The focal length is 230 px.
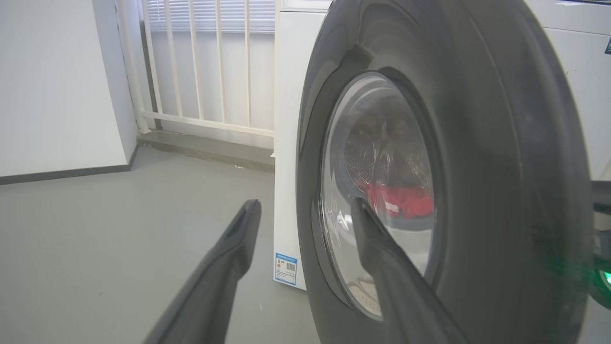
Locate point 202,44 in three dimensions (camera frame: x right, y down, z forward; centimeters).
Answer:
(-63.0, -84.8, 135.9)

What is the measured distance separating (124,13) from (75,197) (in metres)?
1.17

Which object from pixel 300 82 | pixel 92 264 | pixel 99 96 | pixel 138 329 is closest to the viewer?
pixel 300 82

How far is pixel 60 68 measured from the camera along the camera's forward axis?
110.8cm

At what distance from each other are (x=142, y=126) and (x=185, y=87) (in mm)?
582

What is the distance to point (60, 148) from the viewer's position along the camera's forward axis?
4.146 ft

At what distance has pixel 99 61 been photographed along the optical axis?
1.17 meters

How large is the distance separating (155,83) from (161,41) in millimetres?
287

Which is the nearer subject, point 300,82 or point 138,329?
point 300,82

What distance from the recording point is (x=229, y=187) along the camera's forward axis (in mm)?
1352

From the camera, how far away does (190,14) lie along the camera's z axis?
1288 mm

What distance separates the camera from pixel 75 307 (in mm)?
622

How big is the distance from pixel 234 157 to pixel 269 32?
78.0 centimetres

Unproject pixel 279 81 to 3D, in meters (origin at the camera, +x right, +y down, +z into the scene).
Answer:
(-0.057, -0.216, 0.479)

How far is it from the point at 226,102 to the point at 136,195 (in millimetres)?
766

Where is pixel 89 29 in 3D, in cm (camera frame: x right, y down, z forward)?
(-110.6, -79.4, 109.2)

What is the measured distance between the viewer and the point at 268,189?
1.35 m

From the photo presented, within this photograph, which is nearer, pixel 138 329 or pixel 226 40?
pixel 138 329

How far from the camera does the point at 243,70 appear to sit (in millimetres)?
1366

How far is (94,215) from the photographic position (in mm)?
1027

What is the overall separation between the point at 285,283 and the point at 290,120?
50.0 cm

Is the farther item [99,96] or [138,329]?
[99,96]

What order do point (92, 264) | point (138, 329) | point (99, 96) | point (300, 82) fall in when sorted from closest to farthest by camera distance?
point (300, 82) → point (138, 329) → point (92, 264) → point (99, 96)
